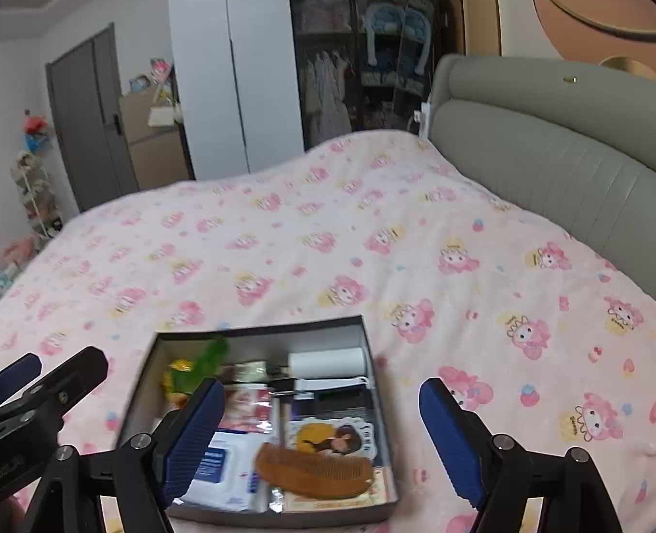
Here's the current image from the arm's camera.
How far does the grey padded headboard at (542, 135) lie from the point of view of this shot? -> 60.2 cm.
Depth to the cartoon sticker card at (335, 439), please. -> 27.8 cm.
Work out how far the dark box at (258, 330) is from the brown comb at (314, 470). -> 19.1 cm.
Please compute the straight-line distance between the cartoon sticker card at (335, 439) and the green-yellow snack bag at (207, 359). -> 18.1 cm.
Would you say the dark box at (258, 330) or the brown comb at (314, 470) is farther from the camera? -> The dark box.
Report the point-to-point distance between the white roll at (328, 362) and the grey padded headboard at (542, 135). -> 80.5 cm.
Tell me which of the green-yellow snack bag at (207, 359) and the spot at pixel (115, 209) sits nearer to the lens. -> The green-yellow snack bag at (207, 359).
Of the spot at pixel (410, 56) and the spot at pixel (497, 318), which one is farther from the camera? -> The spot at pixel (410, 56).
